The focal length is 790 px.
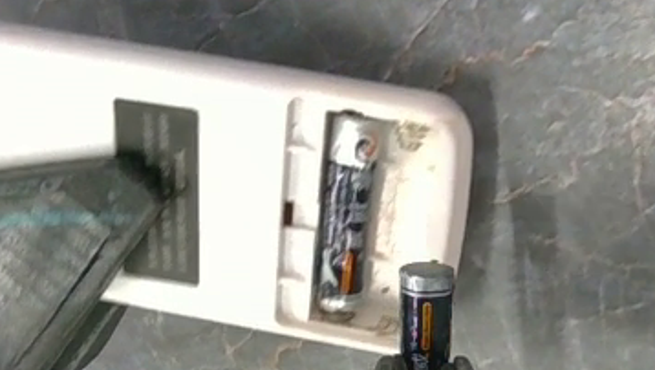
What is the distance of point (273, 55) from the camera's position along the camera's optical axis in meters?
0.188

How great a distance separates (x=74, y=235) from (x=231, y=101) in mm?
41

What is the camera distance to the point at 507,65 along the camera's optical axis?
148mm

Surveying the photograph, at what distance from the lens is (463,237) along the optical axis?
0.158 meters

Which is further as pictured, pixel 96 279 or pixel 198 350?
pixel 198 350

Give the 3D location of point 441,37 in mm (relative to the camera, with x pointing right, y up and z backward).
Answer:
(23, 28, -156)

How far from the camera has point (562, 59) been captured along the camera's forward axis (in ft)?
0.461

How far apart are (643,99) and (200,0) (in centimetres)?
11.0

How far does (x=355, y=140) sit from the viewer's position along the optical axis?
0.495 ft

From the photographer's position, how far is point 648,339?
14.4 centimetres

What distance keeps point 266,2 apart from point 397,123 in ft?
0.172

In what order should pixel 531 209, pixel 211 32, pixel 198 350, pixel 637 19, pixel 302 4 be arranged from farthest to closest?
pixel 198 350 > pixel 211 32 > pixel 302 4 > pixel 531 209 > pixel 637 19

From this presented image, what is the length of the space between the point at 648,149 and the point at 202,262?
89 millimetres

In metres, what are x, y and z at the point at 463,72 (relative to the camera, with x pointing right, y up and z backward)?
(0.027, 0.022, -0.155)

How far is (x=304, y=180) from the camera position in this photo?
6.13 inches

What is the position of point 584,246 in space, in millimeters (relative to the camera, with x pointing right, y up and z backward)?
(50, -12, -148)

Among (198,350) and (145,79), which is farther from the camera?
(198,350)

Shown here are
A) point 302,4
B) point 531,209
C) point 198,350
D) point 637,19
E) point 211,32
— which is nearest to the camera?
point 637,19

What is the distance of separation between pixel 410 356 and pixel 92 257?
67 mm

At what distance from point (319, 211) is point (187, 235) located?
0.027m

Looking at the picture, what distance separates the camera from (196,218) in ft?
0.531

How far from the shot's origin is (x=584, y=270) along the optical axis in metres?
0.149

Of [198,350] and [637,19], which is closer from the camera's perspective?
[637,19]
